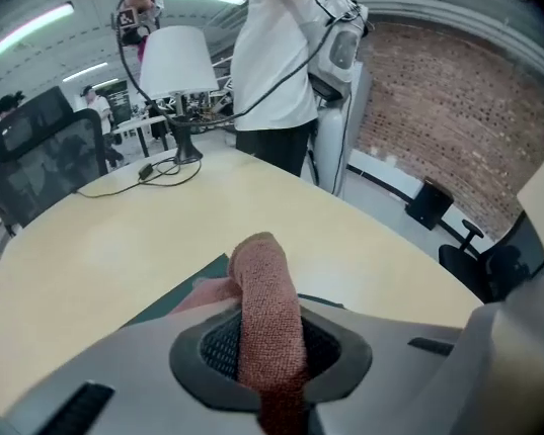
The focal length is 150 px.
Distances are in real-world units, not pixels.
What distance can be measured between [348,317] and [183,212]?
275 mm

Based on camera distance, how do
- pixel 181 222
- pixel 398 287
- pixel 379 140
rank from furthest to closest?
pixel 379 140, pixel 181 222, pixel 398 287

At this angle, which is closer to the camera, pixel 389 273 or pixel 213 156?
pixel 389 273

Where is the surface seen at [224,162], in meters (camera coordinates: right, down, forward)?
(-0.138, -0.163, 0.423)

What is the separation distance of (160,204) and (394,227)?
2017mm

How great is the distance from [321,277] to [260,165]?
0.34 meters

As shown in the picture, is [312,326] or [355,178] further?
[355,178]

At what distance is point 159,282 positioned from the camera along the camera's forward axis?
151 millimetres

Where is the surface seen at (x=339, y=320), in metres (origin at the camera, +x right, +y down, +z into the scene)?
(0.034, 0.051, 0.064)

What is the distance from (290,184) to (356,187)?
2.04 meters

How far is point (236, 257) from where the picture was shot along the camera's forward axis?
10.7 centimetres

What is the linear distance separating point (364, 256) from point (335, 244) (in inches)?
1.87

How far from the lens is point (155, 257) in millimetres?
176

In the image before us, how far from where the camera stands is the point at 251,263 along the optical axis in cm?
9.8

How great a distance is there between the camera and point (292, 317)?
0.07 metres

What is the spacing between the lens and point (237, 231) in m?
0.23

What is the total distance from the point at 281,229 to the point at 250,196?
0.10 meters

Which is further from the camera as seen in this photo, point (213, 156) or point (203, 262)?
point (213, 156)

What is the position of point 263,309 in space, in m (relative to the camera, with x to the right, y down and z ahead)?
(-0.004, 0.047, 0.071)

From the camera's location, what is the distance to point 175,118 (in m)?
0.35

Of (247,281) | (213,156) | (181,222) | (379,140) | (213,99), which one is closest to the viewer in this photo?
(247,281)

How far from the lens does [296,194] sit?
1.042 ft

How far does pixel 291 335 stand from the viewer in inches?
2.45
